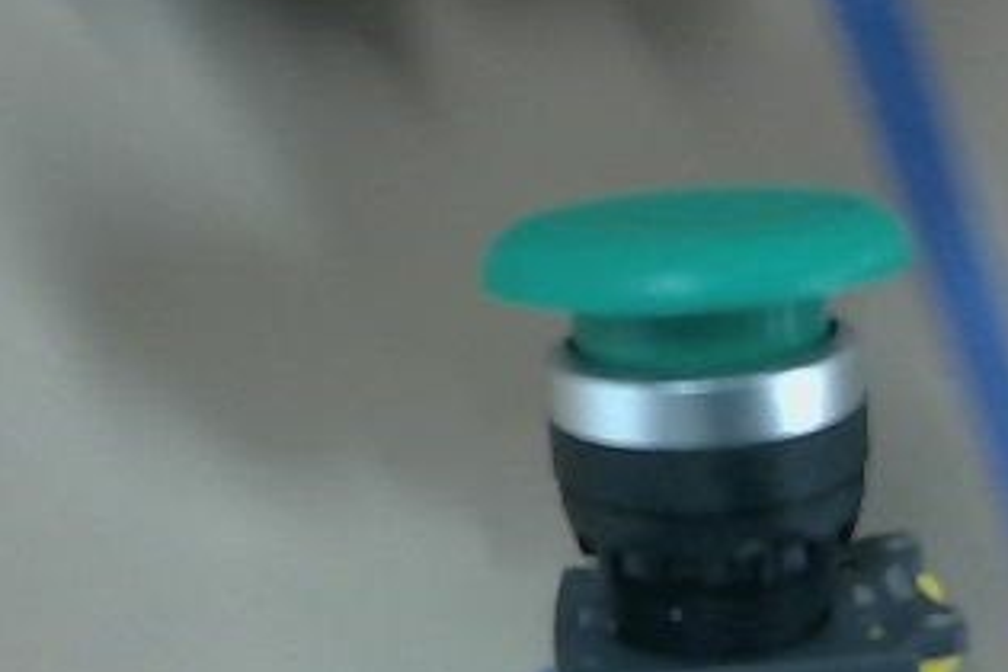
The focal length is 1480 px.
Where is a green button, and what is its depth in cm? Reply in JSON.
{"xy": [680, 283], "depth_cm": 12.8}
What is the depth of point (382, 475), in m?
0.26
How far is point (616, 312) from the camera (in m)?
0.13
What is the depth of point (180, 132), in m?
0.23
